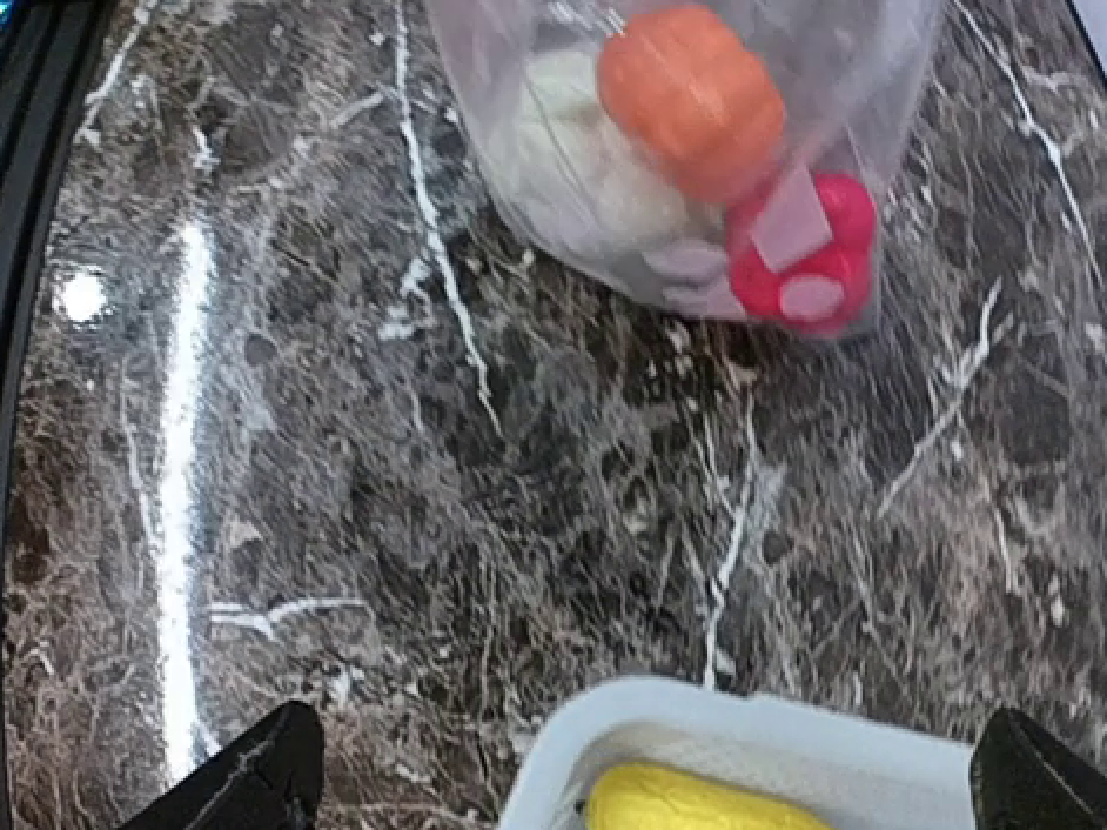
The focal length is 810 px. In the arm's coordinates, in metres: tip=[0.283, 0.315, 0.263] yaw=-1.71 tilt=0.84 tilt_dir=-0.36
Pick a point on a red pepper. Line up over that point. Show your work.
Red pepper: at (800, 250)
Spot straight below the gripper: (517, 681)
Gap right in the picture ≈ 0.099 m
Gap up in the picture ≈ 0.167 m
Picture right, in the arm's axes = (cos(yaw), sin(yaw)) = (cos(-1.71), sin(-1.71)) = (-0.139, -0.990)
Picture up, in the arm's axes = (-sin(yaw), cos(yaw)) = (0.990, -0.139)
Move = gap right × picture right + gap up × picture up = 0.099 × (-0.139, -0.990) + 0.167 × (0.990, -0.139) = (0.152, -0.121) m
Target = tip + move = (0.283, 0.315) + (0.152, -0.121) = (0.435, 0.194) m
Length of the move = √(0.152² + (-0.121)²) = 0.194 m
Lined up before moving (within 0.02 m)? 0.194 ≥ 0.02, so no
